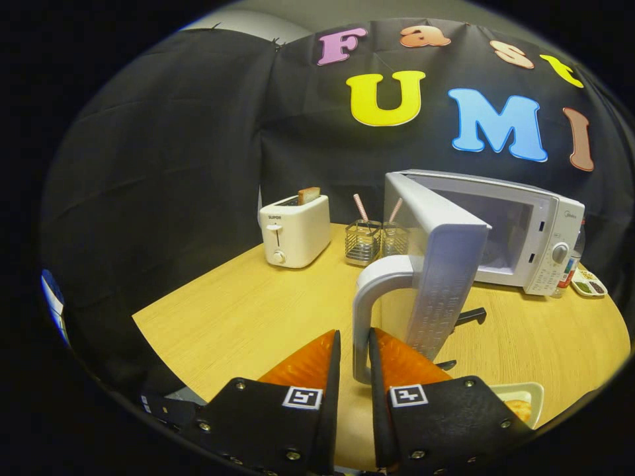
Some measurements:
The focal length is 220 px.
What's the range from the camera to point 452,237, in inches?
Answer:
3.3in.
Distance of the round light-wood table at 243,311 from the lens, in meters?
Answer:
0.384m.
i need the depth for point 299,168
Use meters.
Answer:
0.909m.
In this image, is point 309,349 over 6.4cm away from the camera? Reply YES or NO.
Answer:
YES.
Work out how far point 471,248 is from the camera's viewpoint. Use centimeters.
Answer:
8.3cm.
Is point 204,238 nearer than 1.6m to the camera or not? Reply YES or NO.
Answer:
YES.
